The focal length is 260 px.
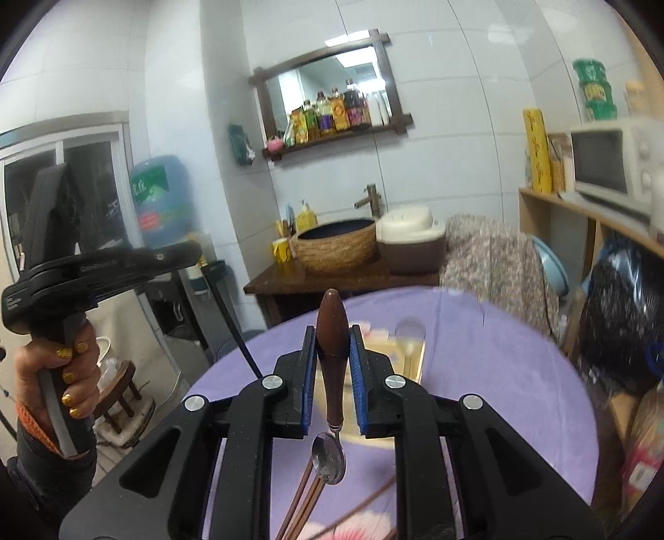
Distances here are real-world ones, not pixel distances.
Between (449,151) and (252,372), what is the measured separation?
3.820ft

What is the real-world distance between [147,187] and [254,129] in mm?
636

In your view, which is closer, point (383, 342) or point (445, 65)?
point (383, 342)

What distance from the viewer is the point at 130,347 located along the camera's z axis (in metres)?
0.868

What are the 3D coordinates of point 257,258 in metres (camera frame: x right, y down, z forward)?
(-0.355, -0.045, 1.169)

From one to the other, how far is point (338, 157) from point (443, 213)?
1.902 feet

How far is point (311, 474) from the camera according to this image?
26.8cm

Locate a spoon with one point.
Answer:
[331,416]

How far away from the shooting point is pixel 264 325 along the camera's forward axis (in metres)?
1.186

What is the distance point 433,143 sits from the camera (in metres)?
1.020

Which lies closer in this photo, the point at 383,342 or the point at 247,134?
the point at 383,342

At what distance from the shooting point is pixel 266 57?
3.428 feet

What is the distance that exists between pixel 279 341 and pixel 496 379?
0.483 m

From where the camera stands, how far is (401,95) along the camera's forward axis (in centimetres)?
96.7

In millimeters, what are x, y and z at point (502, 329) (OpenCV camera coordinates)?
(352, 127, 432)

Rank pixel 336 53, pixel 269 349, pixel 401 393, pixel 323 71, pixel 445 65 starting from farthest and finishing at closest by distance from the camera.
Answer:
1. pixel 323 71
2. pixel 336 53
3. pixel 445 65
4. pixel 269 349
5. pixel 401 393

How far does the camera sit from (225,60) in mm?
894

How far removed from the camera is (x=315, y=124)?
42.23 inches
